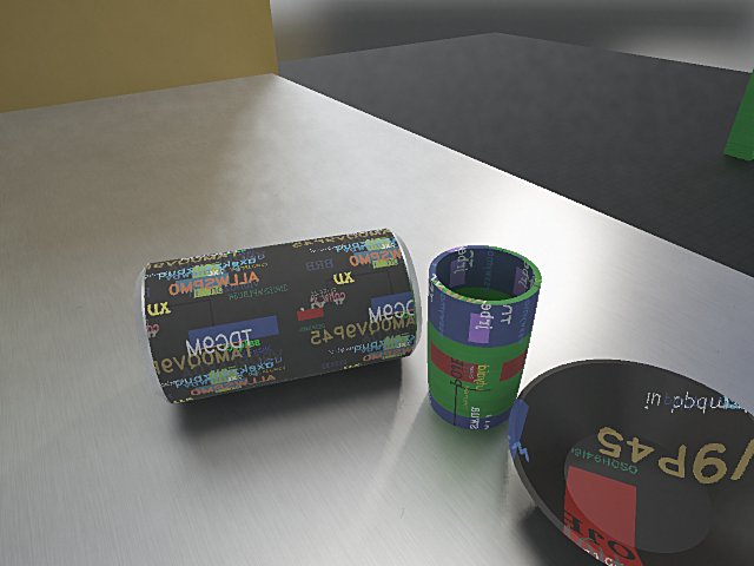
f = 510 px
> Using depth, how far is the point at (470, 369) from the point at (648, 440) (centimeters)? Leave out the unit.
8
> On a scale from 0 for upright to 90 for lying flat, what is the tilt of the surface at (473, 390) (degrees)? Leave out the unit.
2
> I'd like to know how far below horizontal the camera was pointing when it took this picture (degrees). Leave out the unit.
34
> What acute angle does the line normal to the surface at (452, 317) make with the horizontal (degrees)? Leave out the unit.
0
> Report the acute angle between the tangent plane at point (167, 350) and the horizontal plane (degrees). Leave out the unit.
68
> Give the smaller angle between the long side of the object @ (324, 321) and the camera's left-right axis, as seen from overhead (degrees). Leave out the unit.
15
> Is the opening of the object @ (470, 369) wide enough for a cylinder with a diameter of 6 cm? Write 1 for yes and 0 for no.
0
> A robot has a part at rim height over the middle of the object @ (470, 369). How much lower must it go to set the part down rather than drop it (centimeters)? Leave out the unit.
7
